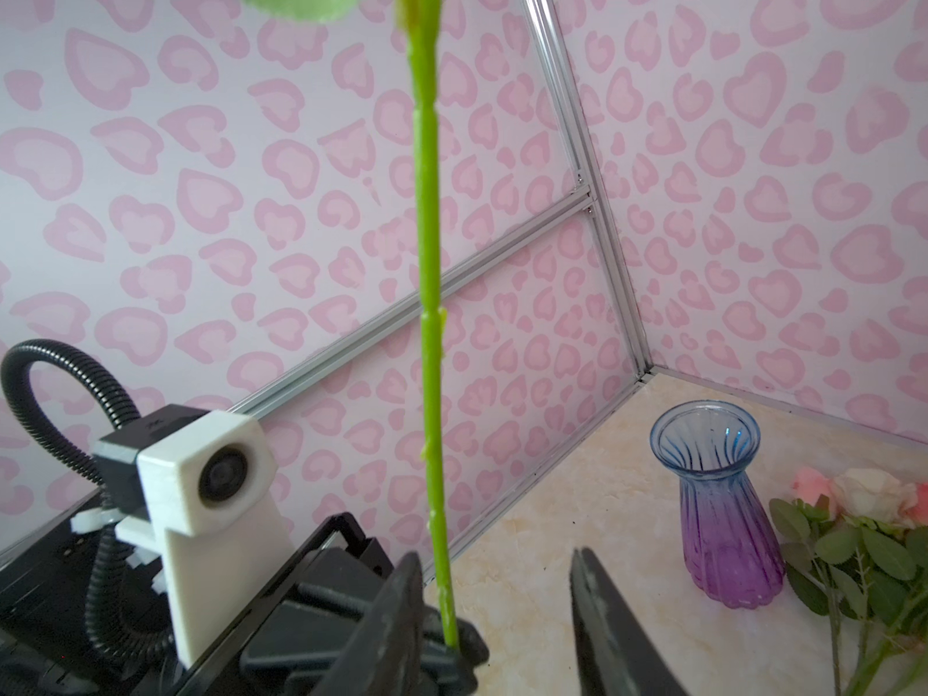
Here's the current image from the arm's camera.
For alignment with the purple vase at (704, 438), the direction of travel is right.
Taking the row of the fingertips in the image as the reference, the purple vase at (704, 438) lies above it.
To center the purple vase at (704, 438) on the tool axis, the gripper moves 23.8 cm to the right and 18.9 cm down.
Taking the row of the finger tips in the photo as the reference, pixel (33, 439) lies above it.
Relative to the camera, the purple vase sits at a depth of 43.2 cm.
